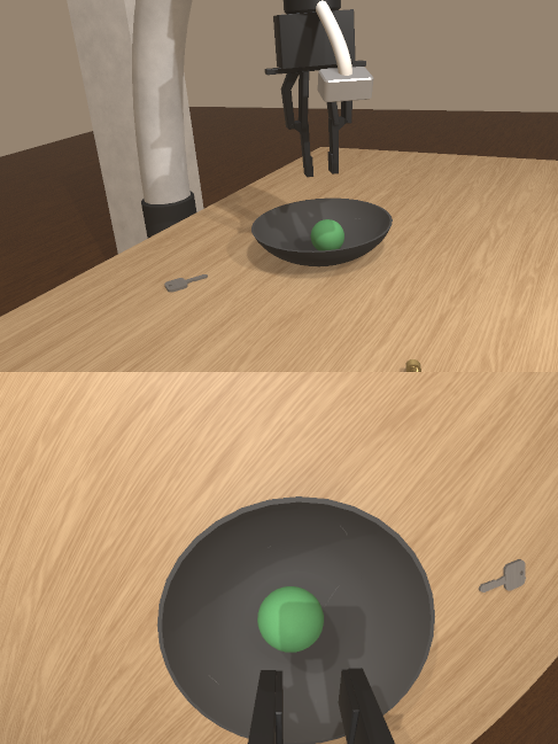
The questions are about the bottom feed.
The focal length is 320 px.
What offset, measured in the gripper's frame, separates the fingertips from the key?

17.9 cm right / 0.5 cm up / 11.3 cm forward

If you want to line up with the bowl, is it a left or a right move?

right

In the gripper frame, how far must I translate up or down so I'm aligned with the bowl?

2.0 cm up

